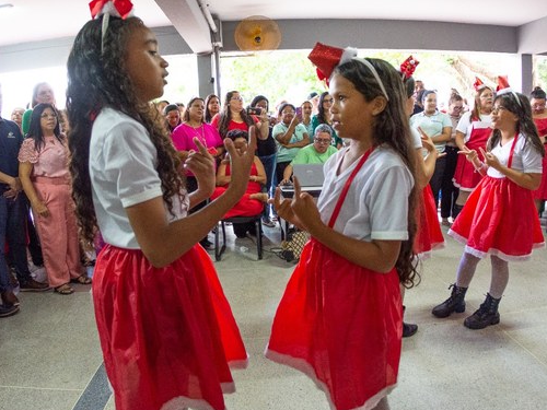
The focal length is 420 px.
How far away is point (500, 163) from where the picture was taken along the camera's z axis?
258 cm

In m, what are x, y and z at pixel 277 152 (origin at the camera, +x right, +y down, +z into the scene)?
(0.03, -0.66, 5.29)

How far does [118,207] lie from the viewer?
3.26 ft

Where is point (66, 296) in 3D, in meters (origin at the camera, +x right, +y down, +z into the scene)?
(-1.67, 0.74, 3.24)

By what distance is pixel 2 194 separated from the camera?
10.1ft

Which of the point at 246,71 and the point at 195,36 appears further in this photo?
the point at 246,71

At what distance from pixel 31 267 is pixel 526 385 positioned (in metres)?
4.06

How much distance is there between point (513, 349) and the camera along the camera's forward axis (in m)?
2.56

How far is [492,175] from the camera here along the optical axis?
2.75 m

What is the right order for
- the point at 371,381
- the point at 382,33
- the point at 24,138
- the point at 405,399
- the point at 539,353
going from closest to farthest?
the point at 371,381
the point at 405,399
the point at 539,353
the point at 24,138
the point at 382,33

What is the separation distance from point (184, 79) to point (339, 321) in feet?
29.6

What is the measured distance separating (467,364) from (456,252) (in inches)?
87.4

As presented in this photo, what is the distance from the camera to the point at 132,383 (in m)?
1.01

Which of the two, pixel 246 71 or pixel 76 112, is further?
pixel 246 71

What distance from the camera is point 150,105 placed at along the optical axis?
1092 millimetres

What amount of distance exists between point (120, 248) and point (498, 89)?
266 cm

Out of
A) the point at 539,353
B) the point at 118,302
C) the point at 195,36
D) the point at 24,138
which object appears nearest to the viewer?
the point at 118,302

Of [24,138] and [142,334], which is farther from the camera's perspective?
[24,138]

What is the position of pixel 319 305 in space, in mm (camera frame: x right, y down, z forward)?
(138, 312, 1348)

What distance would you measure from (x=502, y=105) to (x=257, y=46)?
561 cm

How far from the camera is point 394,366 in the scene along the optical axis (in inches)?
51.9

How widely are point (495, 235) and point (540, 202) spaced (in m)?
3.76

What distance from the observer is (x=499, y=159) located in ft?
8.76
